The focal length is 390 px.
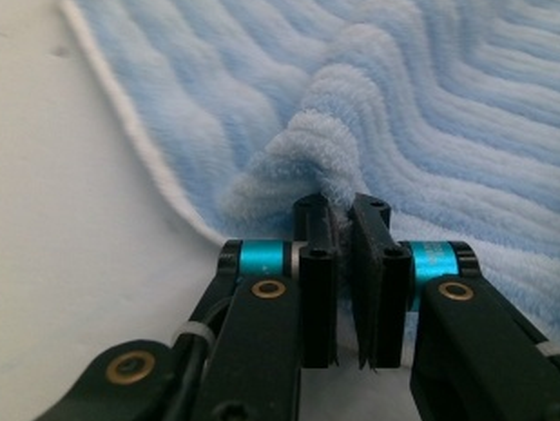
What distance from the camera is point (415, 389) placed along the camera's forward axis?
75 millimetres

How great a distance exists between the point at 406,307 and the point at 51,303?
0.309 feet

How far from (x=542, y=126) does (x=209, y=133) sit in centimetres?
11.9

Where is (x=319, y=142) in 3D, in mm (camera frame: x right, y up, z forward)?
(10, 17, 98)

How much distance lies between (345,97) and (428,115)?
3.7cm

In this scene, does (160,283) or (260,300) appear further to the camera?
(160,283)

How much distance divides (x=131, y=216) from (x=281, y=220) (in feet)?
0.170

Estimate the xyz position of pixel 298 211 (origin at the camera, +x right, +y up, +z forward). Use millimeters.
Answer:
(4, 0, 94)

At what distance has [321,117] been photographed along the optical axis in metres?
0.105

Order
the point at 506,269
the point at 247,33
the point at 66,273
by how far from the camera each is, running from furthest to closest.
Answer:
1. the point at 247,33
2. the point at 66,273
3. the point at 506,269

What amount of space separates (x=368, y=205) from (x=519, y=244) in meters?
0.050

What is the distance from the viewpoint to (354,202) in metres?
0.096

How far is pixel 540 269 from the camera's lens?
94 mm

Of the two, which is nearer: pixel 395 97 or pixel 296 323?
pixel 296 323

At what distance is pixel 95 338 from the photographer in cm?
10.5

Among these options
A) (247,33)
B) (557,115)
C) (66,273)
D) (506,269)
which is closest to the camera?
(506,269)

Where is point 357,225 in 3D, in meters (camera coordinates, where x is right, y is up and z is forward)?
(0.017, -0.003, 0.087)

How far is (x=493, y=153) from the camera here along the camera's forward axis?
5.21 inches

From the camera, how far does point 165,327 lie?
0.346 ft

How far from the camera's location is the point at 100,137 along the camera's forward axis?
14.2 cm

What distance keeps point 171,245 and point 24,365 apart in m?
0.046

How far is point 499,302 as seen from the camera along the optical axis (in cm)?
7.0

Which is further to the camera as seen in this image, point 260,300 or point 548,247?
point 548,247
